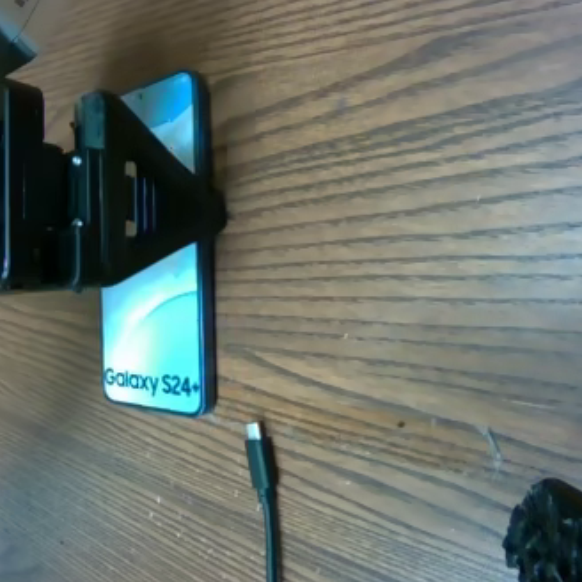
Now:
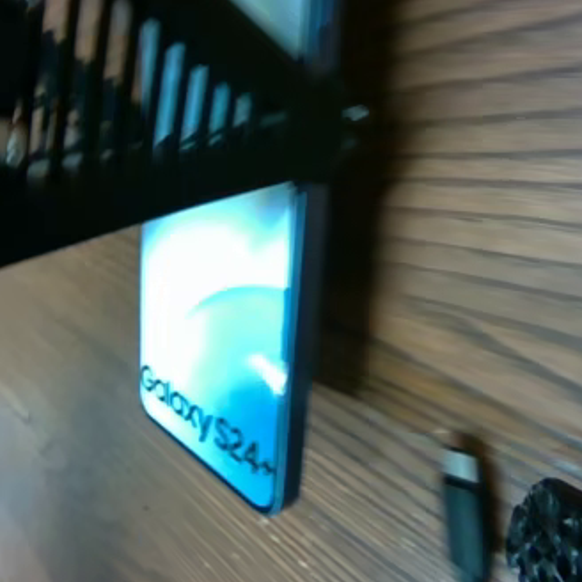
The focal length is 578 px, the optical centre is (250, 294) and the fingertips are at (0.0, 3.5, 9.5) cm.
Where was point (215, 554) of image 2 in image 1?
[118, 556]
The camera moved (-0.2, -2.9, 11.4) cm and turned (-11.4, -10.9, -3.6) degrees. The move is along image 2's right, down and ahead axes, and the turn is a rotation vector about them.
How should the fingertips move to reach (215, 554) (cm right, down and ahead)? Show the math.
Same point in image 1: (118, 556)
Lens distortion: small
Corrected for the turn = (118, 556) rotated by (11.4, 10.9, 3.6) degrees = (224, 418)
Shift in y = 418 − 554 = -136 px
Pixels from centre = 418 − 294 = 124 px
Depth = (focal length × move down − pixels from centre × move ahead) ÷ shift = (578 × (-2.9) − 124 × 11.4) ÷ (-136) = (-1676.2 − 1413.6) ÷ (-136) = -3089.8 ÷ (-136) = 22.7 cm
Right of the camera = (x − centre x) × depth ÷ focal length = (215 − 250) × 22.7 ÷ 578 = -1.4 cm
Down from the camera = (y − centre y) × depth ÷ focal length = (554 − 294) × 22.7 ÷ 578 = 10.2 cm
Offset = (right, down, depth) − fingertips = (-1.4, 10.2, 22.7) − (0.0, 3.5, 9.5) = (-1.4, 6.7, 13.2) cm
Between the fingers? no
